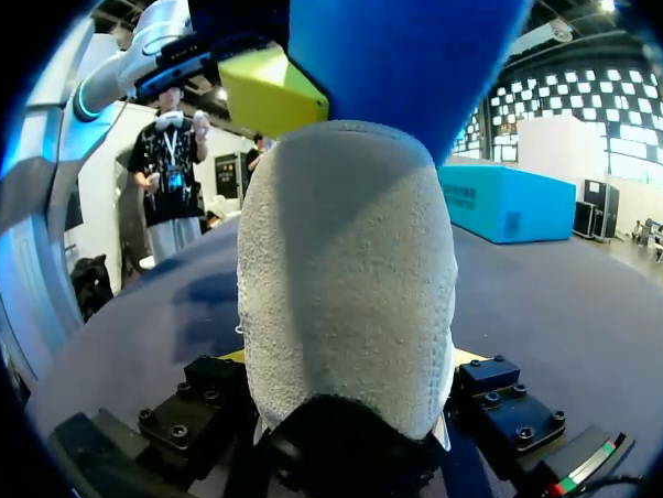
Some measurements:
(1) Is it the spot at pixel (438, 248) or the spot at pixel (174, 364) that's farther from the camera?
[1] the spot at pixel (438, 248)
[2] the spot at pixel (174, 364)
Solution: 2
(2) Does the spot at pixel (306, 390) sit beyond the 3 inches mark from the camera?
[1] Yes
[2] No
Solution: 2
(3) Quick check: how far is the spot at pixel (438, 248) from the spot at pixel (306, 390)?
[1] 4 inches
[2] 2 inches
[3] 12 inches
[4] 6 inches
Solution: 2
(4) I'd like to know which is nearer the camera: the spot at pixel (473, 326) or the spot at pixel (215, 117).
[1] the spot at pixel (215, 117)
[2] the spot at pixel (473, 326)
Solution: 2
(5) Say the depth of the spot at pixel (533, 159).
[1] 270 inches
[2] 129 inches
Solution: 2
